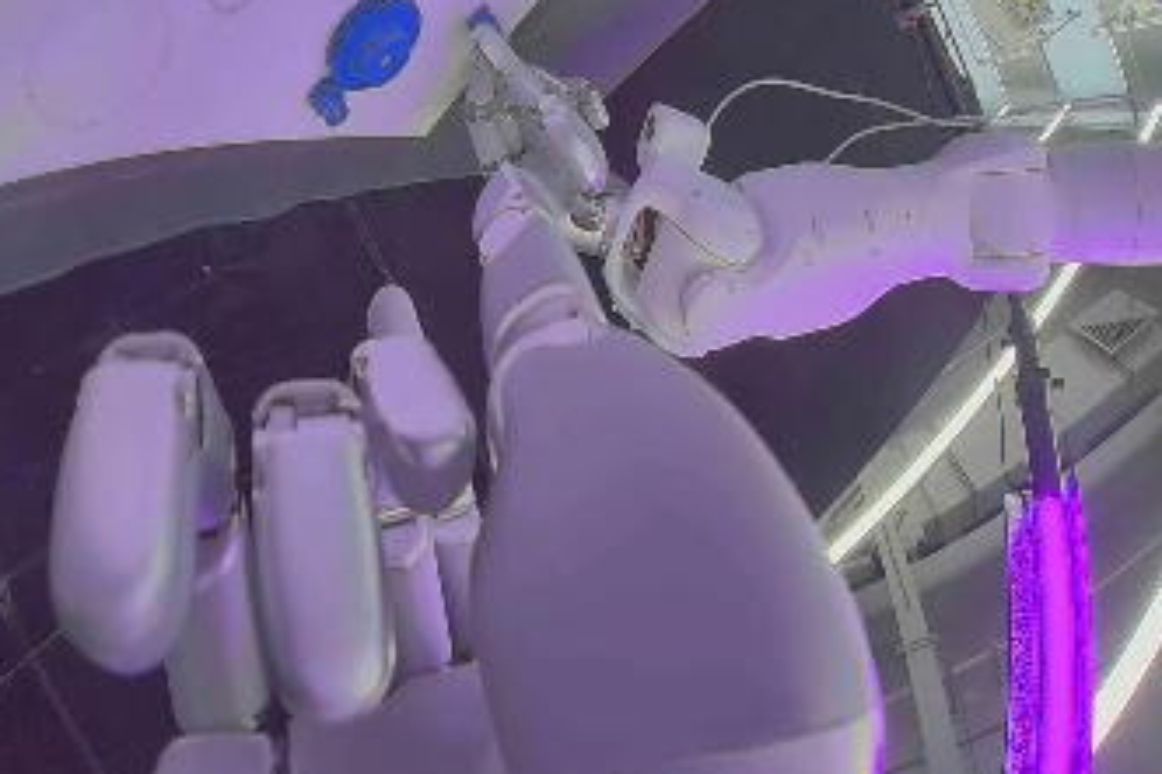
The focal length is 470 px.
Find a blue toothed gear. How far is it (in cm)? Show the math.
Pixel: (376, 36)
Endpoints: (335, 79), (414, 0)
Size in pixels = √((414 - 335)² + (79 - 0)²) = 112 px
True size ≈ 5.9 cm
Depth = focal length × true size / size in pixels = 470 × 5.9 / 112 = 24.8 cm
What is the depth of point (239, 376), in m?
0.696
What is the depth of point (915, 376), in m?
1.122
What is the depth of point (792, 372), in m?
1.114
